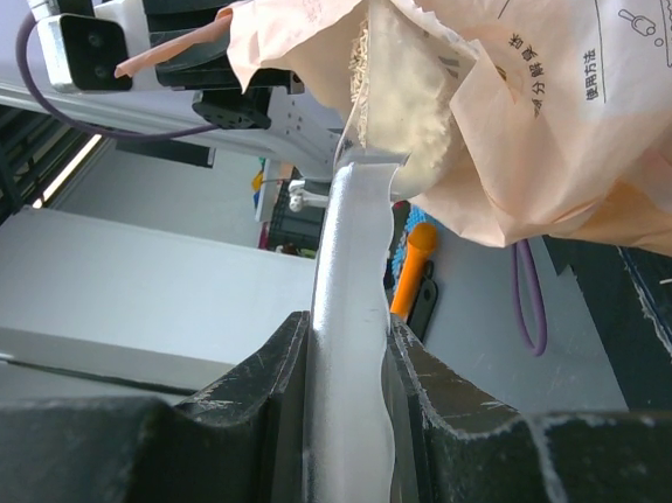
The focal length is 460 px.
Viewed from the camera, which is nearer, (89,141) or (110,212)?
(110,212)

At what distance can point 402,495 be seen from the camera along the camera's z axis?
0.083 metres

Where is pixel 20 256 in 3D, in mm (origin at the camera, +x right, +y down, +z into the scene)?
(-1729, 26, 2553)

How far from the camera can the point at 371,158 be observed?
0.158 meters

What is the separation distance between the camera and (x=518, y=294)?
1.467ft

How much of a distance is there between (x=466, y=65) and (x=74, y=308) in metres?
2.658

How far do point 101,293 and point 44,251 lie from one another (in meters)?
0.444

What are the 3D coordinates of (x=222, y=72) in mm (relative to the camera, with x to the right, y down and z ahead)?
(-72, -113, 297)

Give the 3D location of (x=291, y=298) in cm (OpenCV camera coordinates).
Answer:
(-26.3, 27.9, 275.0)

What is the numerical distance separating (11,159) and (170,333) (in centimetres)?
145.1

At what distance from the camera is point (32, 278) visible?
2.471 meters

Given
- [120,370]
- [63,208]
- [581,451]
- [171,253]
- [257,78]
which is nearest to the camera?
[581,451]

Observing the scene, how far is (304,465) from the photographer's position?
103 millimetres

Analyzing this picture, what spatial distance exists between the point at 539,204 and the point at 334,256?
8.5cm

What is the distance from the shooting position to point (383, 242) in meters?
0.141

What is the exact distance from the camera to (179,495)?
0.042 metres

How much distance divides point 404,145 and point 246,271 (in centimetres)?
271.5

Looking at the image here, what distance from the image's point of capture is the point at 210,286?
267.6cm

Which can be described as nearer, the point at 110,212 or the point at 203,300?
the point at 203,300

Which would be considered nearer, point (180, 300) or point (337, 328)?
point (337, 328)

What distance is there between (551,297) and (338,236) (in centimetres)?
31.7

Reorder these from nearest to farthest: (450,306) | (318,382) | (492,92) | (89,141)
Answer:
(318,382)
(492,92)
(450,306)
(89,141)

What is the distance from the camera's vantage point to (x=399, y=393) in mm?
89
